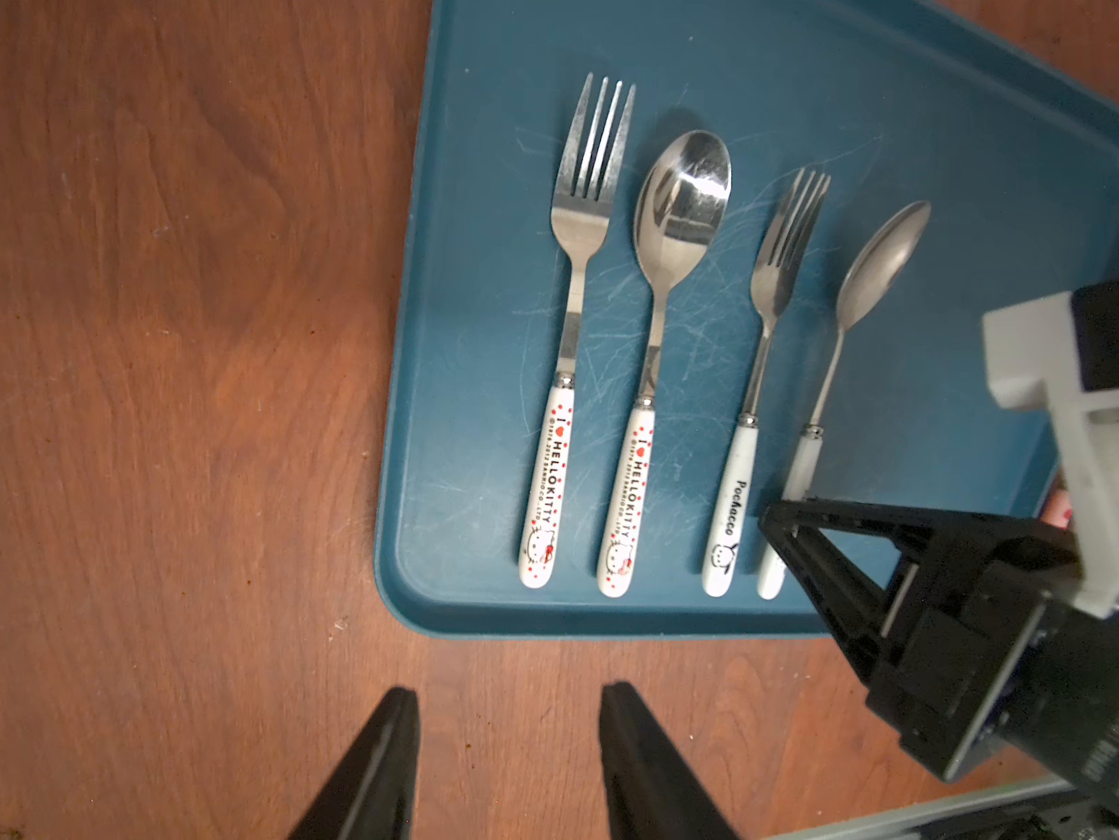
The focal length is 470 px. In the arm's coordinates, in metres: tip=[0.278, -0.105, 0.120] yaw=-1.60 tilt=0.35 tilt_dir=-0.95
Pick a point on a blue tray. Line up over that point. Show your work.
Blue tray: pixel (942, 108)
Going straight down, the gripper lands at: (447, 488)
Gap right in the picture ≈ 0.226 m
Gap up in the picture ≈ 0.146 m
Picture right, in the arm's axes = (cos(yaw), sin(yaw)) = (cos(-1.60), sin(-1.60)) = (-0.029, -1.000)
Picture up, in the arm's axes = (-sin(yaw), cos(yaw)) = (1.000, -0.029)
Move = gap right * picture right + gap up * picture up = 0.226 * (-0.029, -1.000) + 0.146 * (1.000, -0.029) = (0.139, -0.230) m
Target = tip + move = (0.278, -0.105) + (0.139, -0.230) = (0.417, -0.335) m
Distance to move = sqrt(0.139^2 + (-0.230)^2) = 0.269 m
Lined up before moving (within 0.02 m)? 0.269 >= 0.02, so no
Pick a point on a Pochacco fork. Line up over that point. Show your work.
Pochacco fork: pixel (771, 291)
Going straight down, the gripper lands at: (447, 488)
Gap right in the picture ≈ 0.144 m
Gap up in the picture ≈ 0.072 m
Picture right, in the arm's axes = (cos(yaw), sin(yaw)) = (cos(-1.60), sin(-1.60)) = (-0.029, -1.000)
Picture up, in the arm's axes = (-sin(yaw), cos(yaw)) = (1.000, -0.029)
Move = gap right * picture right + gap up * picture up = 0.144 * (-0.029, -1.000) + 0.072 * (1.000, -0.029) = (0.068, -0.146) m
Target = tip + move = (0.278, -0.105) + (0.068, -0.146) = (0.346, -0.251) m
Distance to move = sqrt(0.068^2 + (-0.146)^2) = 0.161 m
Lined up before moving (within 0.02 m)? 0.161 >= 0.02, so no
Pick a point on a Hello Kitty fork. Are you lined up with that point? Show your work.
Hello Kitty fork: pixel (580, 239)
Going straight down, the gripper lands at: (447, 488)
Gap right in the picture ≈ 0.053 m
Gap up in the picture ≈ 0.091 m
Picture right, in the arm's axes = (cos(yaw), sin(yaw)) = (cos(-1.60), sin(-1.60)) = (-0.029, -1.000)
Picture up, in the arm's axes = (-sin(yaw), cos(yaw)) = (1.000, -0.029)
Move = gap right * picture right + gap up * picture up = 0.053 * (-0.029, -1.000) + 0.091 * (1.000, -0.029) = (0.089, -0.056) m
Target = tip + move = (0.278, -0.105) + (0.089, -0.056) = (0.367, -0.161) m
Distance to move = sqrt(0.089^2 + (-0.056)^2) = 0.105 m
Lined up (within 0.02 m)? 0.105 >= 0.02, so no
